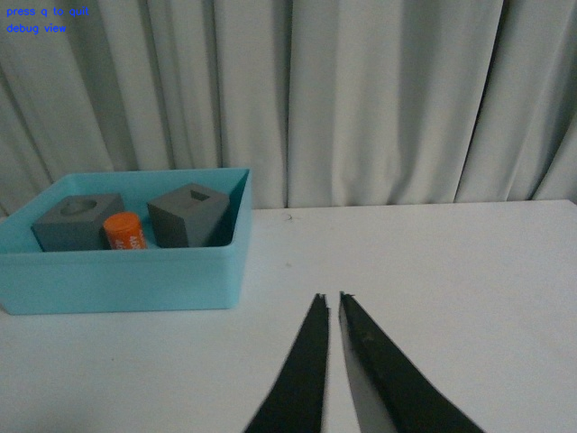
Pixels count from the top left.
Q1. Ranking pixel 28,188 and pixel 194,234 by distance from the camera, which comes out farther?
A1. pixel 28,188

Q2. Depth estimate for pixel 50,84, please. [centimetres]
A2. 55.2

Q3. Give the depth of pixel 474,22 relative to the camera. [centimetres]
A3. 50.7

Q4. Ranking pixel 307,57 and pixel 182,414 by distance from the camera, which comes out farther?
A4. pixel 307,57

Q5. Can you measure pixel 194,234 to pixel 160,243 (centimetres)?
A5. 8.8

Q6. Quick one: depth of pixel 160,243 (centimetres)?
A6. 57.4

